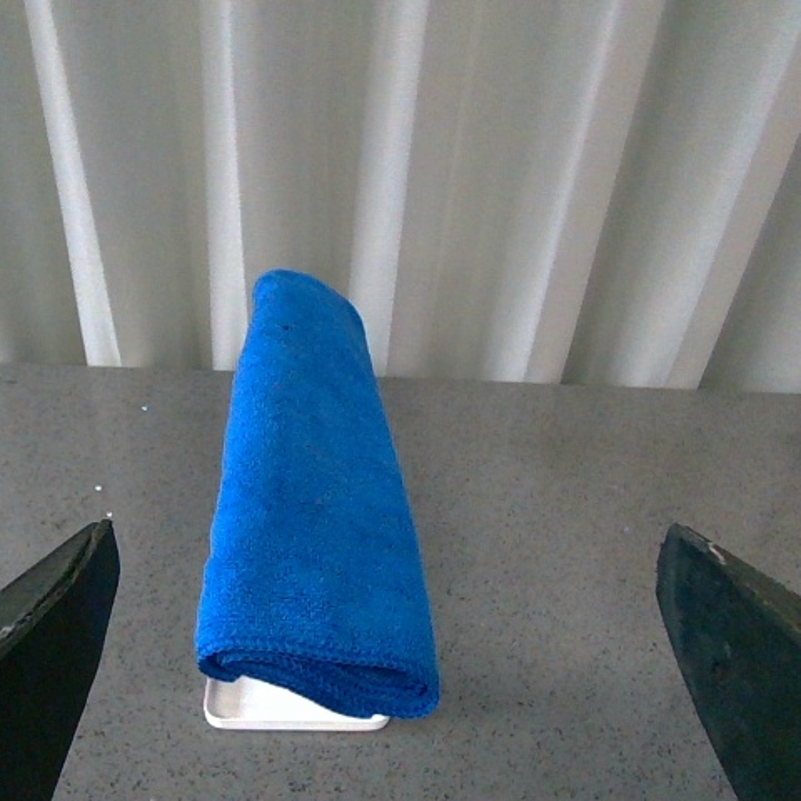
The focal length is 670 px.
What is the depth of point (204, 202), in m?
0.654
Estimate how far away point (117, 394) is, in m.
0.680
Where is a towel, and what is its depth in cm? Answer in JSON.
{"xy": [312, 503], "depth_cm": 33.0}
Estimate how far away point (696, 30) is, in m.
0.570
